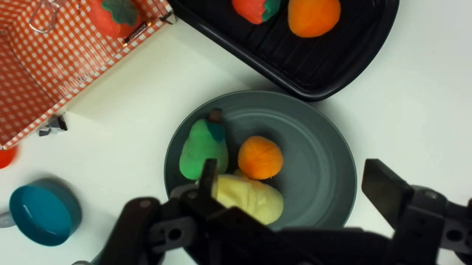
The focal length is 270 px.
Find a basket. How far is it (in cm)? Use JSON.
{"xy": [53, 62], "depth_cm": 36.7}
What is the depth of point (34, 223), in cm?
46.1
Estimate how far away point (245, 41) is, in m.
0.329
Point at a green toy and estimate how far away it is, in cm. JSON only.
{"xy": [205, 146], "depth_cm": 31.9}
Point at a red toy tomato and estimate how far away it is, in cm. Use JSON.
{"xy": [115, 18], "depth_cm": 29.7}
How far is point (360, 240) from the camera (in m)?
0.091
